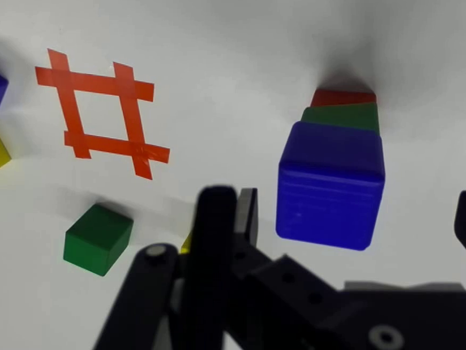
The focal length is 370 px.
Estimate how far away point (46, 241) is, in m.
0.48
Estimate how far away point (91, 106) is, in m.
0.36
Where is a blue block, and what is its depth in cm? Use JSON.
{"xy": [331, 171], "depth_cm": 17.0}
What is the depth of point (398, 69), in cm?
28.6
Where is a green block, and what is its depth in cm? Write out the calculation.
Pixel: (98, 235)
Edges: (70, 227), (123, 250)
Size in the image = sqrt((123 - 70)^2 + (250 - 227)^2) = 58 px
Physical size: about 6.1 cm
Distance = focal length * physical size / size in the image = 370 * 6.1 / 58 = 38.9 cm
